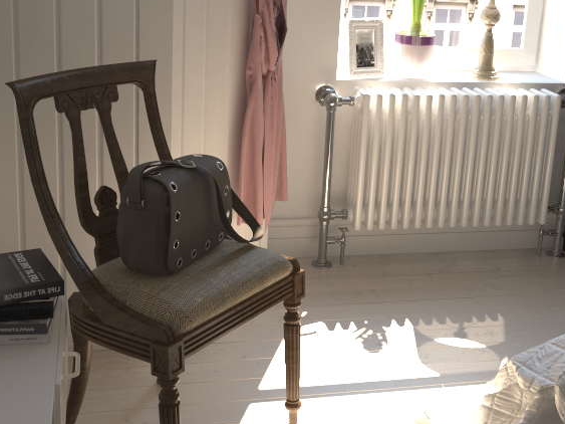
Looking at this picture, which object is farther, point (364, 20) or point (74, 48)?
point (364, 20)

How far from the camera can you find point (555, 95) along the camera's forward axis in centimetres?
329

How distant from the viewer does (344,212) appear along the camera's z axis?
10.9ft

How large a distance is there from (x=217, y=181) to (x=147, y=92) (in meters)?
0.35

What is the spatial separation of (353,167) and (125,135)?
3.46ft

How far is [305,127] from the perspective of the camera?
10.8 ft

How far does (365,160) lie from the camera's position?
321 cm

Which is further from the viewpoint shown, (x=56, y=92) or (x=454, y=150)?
(x=454, y=150)

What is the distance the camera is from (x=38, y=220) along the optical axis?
2546mm

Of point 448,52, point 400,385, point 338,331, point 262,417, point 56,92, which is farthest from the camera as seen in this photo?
point 448,52

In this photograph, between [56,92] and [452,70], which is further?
[452,70]

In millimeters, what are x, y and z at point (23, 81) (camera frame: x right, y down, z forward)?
(-571, -288, 1977)

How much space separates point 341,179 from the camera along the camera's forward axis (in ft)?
11.1

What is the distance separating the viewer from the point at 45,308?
1.77m

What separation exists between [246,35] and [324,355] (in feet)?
3.31

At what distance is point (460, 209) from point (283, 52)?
0.91m

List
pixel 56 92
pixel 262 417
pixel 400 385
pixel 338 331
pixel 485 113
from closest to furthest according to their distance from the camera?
pixel 56 92 → pixel 262 417 → pixel 400 385 → pixel 338 331 → pixel 485 113

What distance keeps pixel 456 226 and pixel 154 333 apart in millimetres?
1952

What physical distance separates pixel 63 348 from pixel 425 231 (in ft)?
6.55

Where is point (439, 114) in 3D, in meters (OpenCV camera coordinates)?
(0.57, -0.36, 3.20)

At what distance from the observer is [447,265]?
3429 mm

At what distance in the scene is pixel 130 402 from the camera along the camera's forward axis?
7.96 feet

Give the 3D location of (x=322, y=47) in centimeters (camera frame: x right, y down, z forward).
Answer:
(15, -60, 320)
